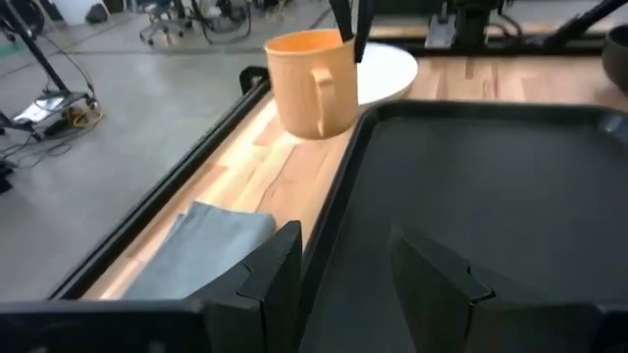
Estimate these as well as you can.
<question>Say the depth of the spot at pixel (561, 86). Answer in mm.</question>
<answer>479 millimetres</answer>
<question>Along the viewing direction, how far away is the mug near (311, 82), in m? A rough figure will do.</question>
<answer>0.39 metres</answer>
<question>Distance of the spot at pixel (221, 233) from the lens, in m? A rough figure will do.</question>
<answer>0.34 metres</answer>
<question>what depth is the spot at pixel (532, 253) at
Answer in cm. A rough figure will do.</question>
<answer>28 centimetres</answer>
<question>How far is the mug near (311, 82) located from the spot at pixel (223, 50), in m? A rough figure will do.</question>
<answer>3.47 metres</answer>
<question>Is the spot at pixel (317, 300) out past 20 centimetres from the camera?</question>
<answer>yes</answer>
